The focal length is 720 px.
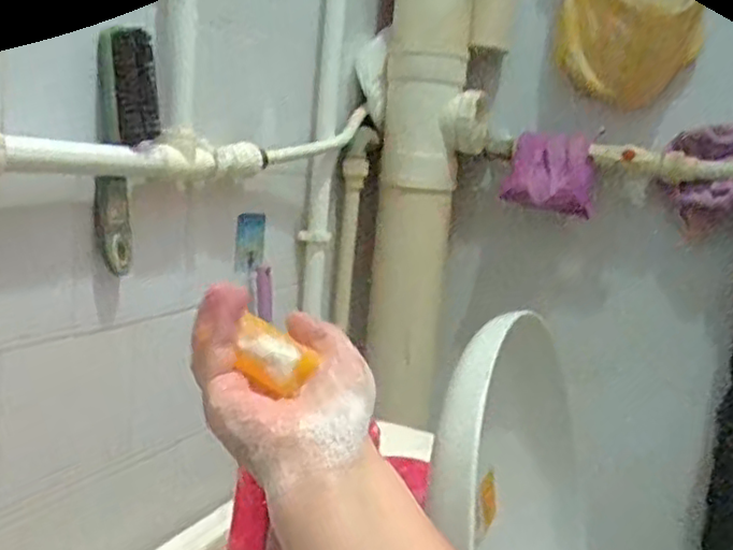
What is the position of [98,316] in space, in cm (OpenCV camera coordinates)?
(-24.7, 3.8, 66.2)

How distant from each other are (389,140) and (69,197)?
1.874ft

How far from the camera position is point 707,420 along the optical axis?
1.126 meters

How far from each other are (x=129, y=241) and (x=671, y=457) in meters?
0.993

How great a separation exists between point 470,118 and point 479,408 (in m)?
0.673

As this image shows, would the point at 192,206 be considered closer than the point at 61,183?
No

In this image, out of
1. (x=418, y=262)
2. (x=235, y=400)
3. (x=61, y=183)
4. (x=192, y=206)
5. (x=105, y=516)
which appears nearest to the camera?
(x=235, y=400)

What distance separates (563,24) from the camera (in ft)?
3.493

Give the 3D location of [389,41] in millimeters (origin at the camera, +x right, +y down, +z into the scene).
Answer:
(35, -351, 1080)

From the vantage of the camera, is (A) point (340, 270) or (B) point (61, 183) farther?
(A) point (340, 270)

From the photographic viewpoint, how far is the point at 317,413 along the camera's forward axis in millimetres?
342

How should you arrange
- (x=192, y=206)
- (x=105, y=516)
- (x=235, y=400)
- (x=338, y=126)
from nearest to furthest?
(x=235, y=400)
(x=105, y=516)
(x=192, y=206)
(x=338, y=126)

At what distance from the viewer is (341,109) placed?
975 millimetres

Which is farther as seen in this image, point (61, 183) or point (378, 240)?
point (378, 240)

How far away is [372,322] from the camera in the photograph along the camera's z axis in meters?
1.115

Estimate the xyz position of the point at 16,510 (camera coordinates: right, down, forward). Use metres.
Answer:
(-0.296, 0.200, 0.609)

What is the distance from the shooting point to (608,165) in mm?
1056

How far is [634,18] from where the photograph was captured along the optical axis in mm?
978

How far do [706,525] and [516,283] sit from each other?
477 millimetres

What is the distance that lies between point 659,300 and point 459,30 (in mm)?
554

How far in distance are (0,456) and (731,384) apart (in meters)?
0.993

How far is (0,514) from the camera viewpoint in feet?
1.952

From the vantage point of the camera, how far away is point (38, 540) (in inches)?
25.07
